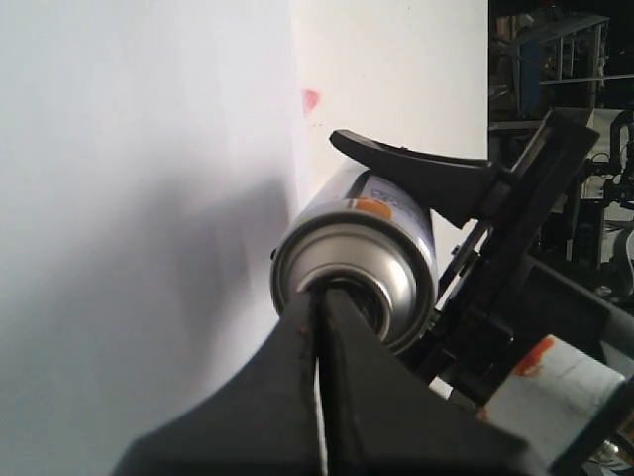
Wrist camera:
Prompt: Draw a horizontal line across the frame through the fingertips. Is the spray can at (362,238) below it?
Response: No.

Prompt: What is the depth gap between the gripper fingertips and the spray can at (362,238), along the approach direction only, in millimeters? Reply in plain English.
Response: The approach depth from the fingertips to the spray can at (362,238) is about 32mm.

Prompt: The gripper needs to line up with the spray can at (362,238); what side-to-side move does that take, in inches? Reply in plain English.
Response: To be in line with the spray can at (362,238), the fingertips should slide 0.5in right.

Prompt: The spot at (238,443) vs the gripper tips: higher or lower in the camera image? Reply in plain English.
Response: The spot at (238,443) is lower in the camera image.

